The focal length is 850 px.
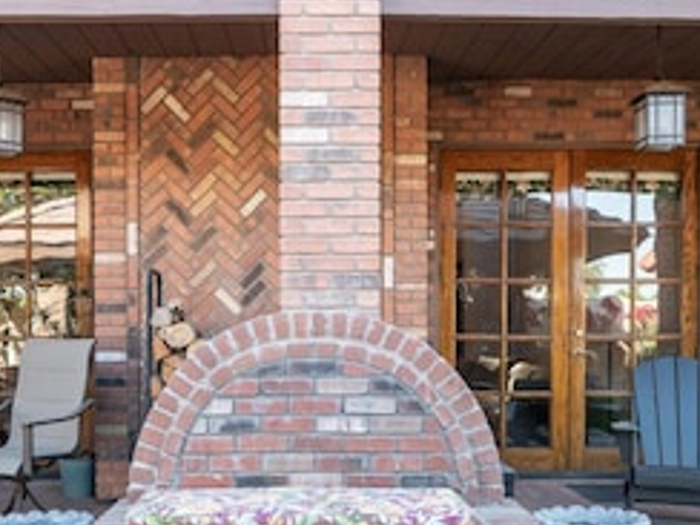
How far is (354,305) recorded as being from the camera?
3.50 m

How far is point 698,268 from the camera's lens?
6086mm

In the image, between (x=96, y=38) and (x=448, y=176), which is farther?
(x=448, y=176)

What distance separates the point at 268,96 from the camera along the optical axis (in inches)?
209

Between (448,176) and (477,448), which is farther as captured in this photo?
(448,176)

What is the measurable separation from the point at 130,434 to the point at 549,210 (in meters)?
3.26

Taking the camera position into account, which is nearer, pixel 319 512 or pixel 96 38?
pixel 319 512

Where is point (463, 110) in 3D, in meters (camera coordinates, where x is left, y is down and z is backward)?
(-0.77, -1.03, -5.95)

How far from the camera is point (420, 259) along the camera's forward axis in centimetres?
542

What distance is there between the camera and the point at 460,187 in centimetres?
608

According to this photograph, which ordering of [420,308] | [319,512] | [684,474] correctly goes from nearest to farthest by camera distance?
1. [319,512]
2. [684,474]
3. [420,308]

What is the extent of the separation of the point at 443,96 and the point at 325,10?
2432 millimetres

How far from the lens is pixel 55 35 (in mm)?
4778

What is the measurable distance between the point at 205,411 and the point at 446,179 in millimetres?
3224

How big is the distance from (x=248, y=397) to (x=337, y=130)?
1169 mm

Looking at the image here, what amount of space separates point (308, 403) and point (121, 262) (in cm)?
240

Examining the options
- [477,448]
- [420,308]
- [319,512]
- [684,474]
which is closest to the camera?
[319,512]

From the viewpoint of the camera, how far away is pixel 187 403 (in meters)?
3.30

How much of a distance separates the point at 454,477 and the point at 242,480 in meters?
0.84

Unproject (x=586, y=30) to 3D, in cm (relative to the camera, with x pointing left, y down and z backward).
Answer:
(-128, -125, -477)

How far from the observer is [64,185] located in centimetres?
596

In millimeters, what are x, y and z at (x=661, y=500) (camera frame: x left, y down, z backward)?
(-1607, 1240, -4338)

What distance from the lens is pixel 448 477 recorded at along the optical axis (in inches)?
130
